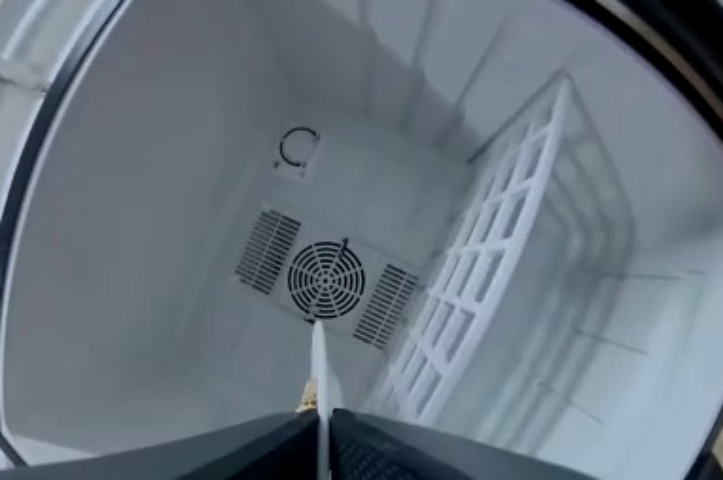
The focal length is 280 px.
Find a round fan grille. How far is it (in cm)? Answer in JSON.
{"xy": [324, 278], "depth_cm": 30.3}
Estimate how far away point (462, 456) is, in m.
0.067
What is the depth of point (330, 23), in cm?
16.6
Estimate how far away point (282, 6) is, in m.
0.161
